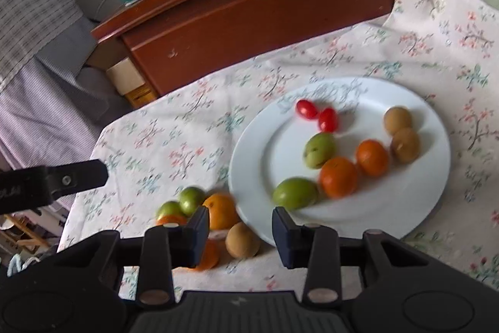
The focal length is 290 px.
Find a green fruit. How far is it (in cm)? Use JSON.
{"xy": [294, 193], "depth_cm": 21.7}
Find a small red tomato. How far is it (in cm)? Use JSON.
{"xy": [304, 107], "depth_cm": 28.9}
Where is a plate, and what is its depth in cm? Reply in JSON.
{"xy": [396, 202], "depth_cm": 19.3}
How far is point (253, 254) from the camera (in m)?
0.214
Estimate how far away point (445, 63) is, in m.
0.263
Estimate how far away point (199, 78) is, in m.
0.443
